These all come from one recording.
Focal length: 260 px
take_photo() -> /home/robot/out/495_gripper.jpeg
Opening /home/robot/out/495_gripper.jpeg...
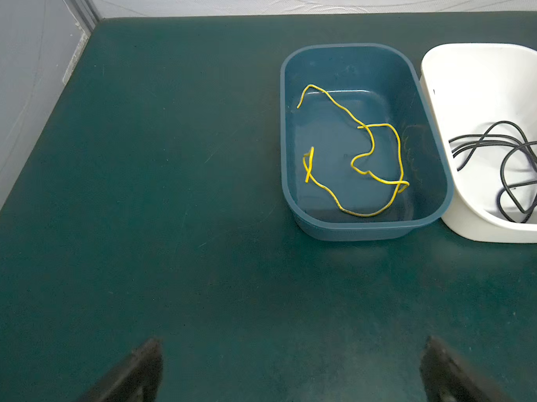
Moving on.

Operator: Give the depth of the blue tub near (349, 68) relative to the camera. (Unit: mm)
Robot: 361
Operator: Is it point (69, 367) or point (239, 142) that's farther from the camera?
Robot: point (239, 142)
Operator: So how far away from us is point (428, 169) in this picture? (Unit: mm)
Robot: 272
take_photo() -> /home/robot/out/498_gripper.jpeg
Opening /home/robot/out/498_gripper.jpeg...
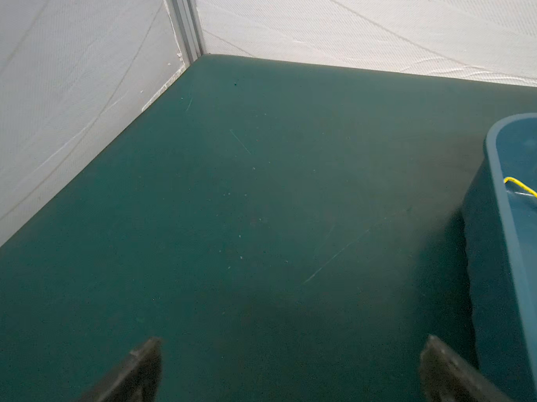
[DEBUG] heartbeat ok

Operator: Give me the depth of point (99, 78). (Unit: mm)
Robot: 328
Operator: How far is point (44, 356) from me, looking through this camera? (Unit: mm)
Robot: 175
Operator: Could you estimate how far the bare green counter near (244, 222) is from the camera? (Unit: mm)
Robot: 224
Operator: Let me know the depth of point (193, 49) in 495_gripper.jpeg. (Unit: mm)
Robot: 474
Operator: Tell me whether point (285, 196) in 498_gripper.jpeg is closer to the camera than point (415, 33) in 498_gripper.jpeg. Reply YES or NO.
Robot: YES
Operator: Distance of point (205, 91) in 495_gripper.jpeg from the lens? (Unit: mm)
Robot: 421
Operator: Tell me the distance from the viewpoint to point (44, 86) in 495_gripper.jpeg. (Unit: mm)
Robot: 460
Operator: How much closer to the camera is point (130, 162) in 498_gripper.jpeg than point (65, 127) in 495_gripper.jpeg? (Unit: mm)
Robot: 124
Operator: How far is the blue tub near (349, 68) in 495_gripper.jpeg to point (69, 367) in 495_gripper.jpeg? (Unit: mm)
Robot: 451
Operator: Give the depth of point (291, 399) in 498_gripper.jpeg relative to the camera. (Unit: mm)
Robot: 144
